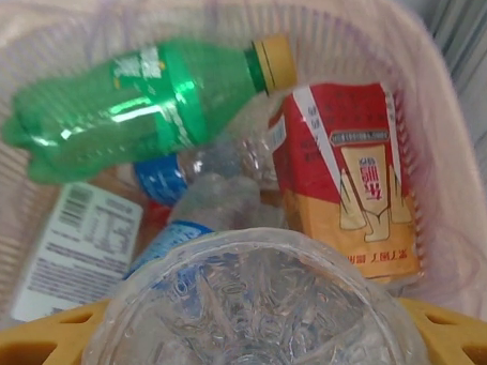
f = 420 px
If an opening were sized for the yellow cap at pixel [274, 52] but the green bottle at pixel [160, 100] needed to pass through, would it be too wide or too narrow? Too narrow.
To set a cup down as far from the green bottle at pixel [160, 100] as possible, which side of the image should it go on, right or left? Right.
To nest the green bottle at pixel [160, 100] onto the yellow cap at pixel [274, 52], which horizontal direction must the green bottle at pixel [160, 100] move as the camera sees it: right or left? Right.
Suppose the robot's fingers can barely span the green bottle at pixel [160, 100]. Would they span the yellow cap at pixel [274, 52]? Yes.
